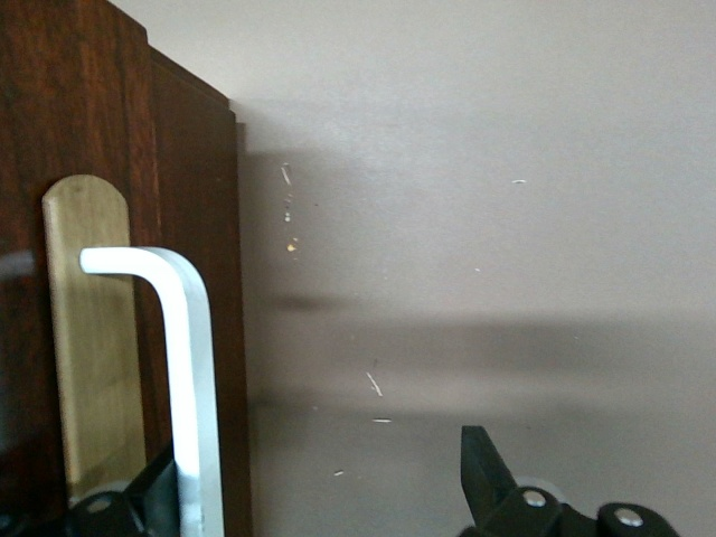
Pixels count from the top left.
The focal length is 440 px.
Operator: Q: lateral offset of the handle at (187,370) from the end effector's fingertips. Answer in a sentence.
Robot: With respect to the gripper tips, the lateral displacement of the handle at (187,370) is 3.8 cm left.
